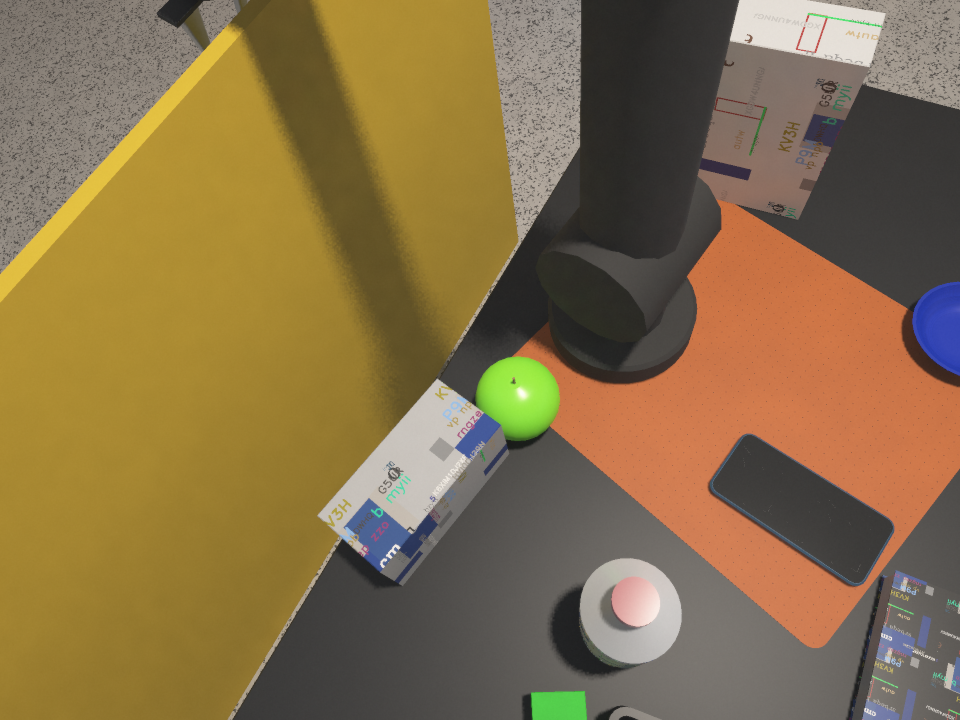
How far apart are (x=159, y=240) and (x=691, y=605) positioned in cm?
56.9

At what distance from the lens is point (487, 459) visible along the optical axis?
60.8 centimetres

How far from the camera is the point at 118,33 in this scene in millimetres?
1990

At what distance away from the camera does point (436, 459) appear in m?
0.577

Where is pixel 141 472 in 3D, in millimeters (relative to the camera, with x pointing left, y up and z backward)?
(359, -119, -732)

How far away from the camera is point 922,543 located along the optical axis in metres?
0.577

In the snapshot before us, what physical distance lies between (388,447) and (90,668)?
500mm

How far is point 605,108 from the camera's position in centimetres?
40.8

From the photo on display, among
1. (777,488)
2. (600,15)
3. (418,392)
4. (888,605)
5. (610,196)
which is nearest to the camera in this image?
(600,15)

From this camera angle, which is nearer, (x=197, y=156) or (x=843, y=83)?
(x=843, y=83)

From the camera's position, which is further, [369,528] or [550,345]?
[550,345]

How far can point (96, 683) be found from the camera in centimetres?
80.7

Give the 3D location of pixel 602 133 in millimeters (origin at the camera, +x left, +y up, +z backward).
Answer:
(-76, 140, -427)

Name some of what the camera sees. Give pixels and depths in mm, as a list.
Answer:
- box (417, 482): 571 mm
- bottle (629, 613): 434 mm

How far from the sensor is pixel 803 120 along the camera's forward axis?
2.025ft

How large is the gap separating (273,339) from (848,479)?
639mm

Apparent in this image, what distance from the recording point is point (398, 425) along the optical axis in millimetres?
595

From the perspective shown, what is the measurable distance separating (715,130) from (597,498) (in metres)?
0.372
